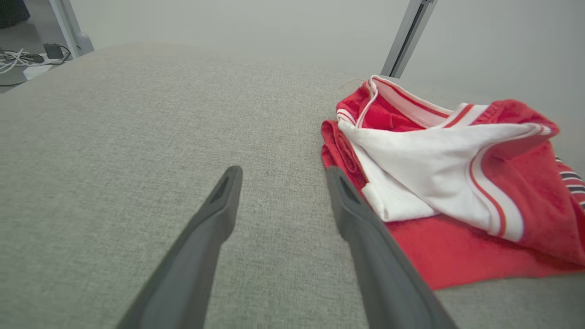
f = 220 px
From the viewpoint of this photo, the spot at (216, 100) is 9.7 inches away.
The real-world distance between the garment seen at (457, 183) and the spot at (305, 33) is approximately 24.5 inches.
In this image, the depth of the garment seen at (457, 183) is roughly 5.8 inches.
